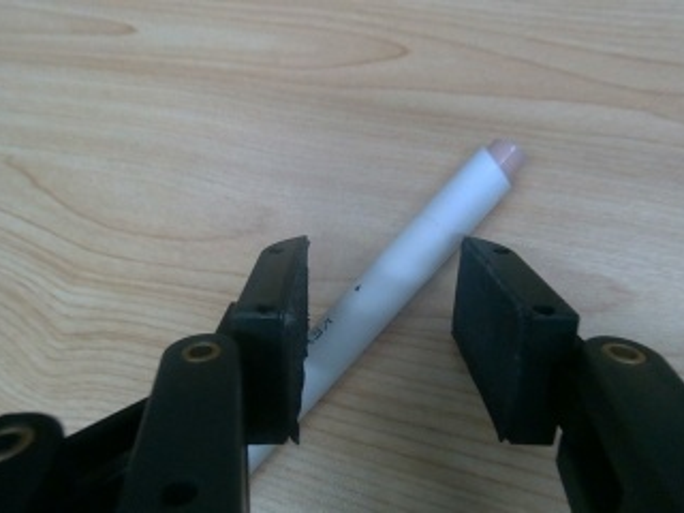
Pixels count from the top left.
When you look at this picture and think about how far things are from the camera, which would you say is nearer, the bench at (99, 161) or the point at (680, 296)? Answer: Going with the point at (680, 296).
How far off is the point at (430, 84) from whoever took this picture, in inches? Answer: It's roughly 5.4 inches from the lens.
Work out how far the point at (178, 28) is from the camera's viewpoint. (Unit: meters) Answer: 0.160 meters or so.
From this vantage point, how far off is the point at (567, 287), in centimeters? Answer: Somewhere near 11.3 centimeters.
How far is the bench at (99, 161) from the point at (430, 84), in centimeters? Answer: Just about 10.6 centimeters.
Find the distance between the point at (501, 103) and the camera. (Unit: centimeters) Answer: 13.1 centimeters, roughly.
